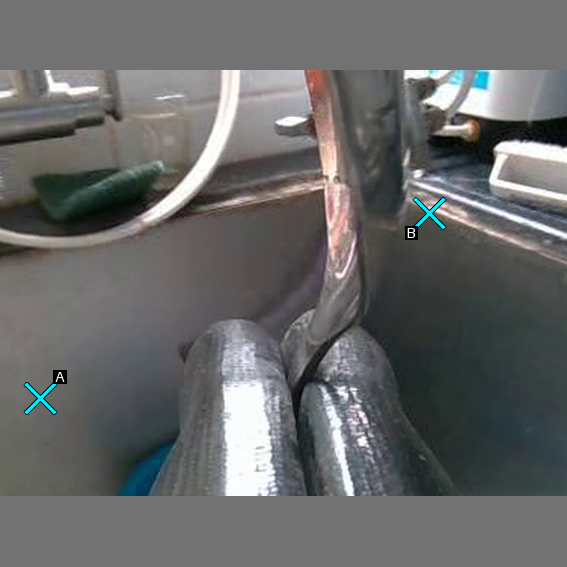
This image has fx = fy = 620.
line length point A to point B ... 0.271 meters
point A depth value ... 0.378 meters
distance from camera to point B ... 0.360 meters
